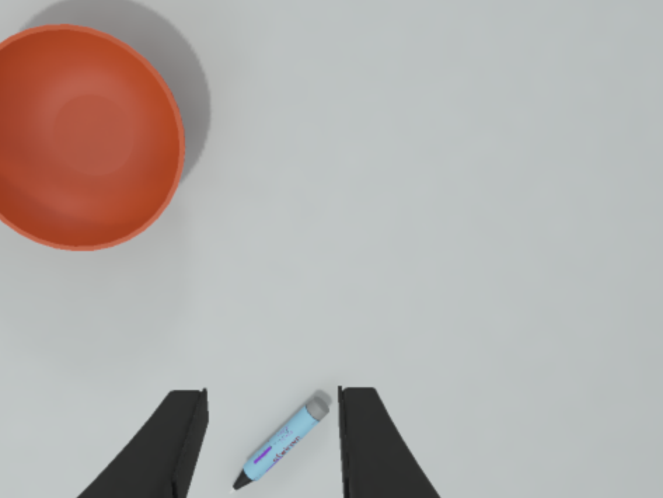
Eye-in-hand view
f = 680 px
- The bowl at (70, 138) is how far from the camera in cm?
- Estimated at 44.2 centimeters.
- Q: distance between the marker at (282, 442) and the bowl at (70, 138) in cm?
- The distance is about 25.5 centimeters.
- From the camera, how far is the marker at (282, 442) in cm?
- The depth is 49.1 centimeters.
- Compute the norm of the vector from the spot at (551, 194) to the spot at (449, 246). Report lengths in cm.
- roughly 7.7 centimeters
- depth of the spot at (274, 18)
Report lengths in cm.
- 43.1 centimeters or so.
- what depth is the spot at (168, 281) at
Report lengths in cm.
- Somewhere near 47.3 centimeters.
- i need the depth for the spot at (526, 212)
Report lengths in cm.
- 46.9 centimeters.
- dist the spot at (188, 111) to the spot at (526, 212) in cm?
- They're about 23.7 centimeters apart.
